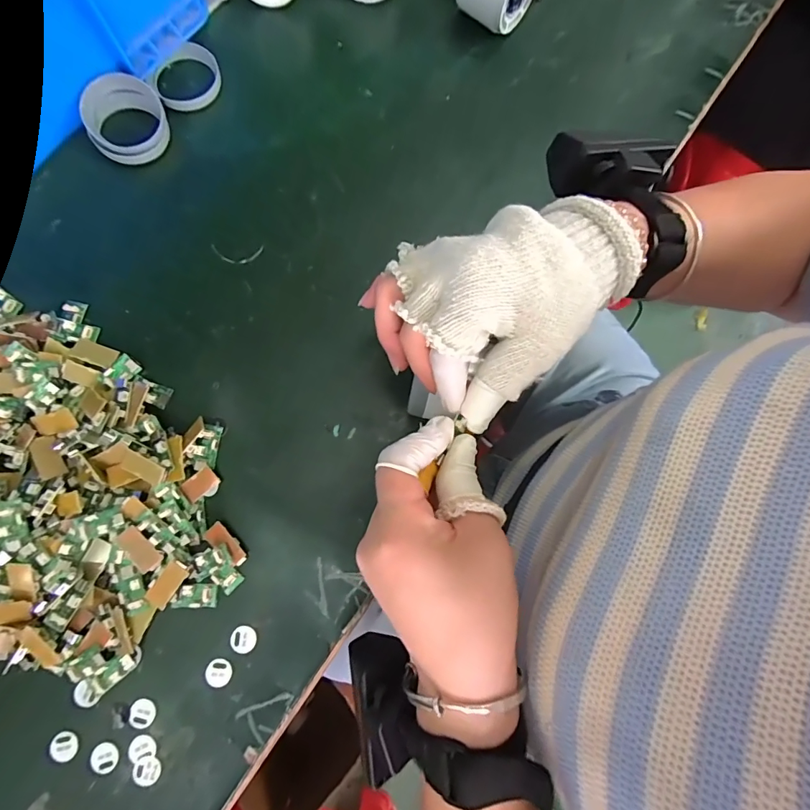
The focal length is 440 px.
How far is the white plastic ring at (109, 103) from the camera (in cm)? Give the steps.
Edge pixels: (124, 72), (124, 164)
Actual span ≈ 7.4 cm
Apparent span = 164 - 72 = 92 px
Distance from the camera = focal length · actual span / apparent span = 440 · 7.4 / 92 = 35.4 cm
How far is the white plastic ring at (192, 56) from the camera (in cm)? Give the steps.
Edge pixels: (164, 105), (214, 55)
Actual span ≈ 6.0 cm
Apparent span = √((214 - 164)² + (105 - 55)²) = 71 px
Distance from the camera = focal length · actual span / apparent span = 440 · 6.0 / 71 = 37.2 cm
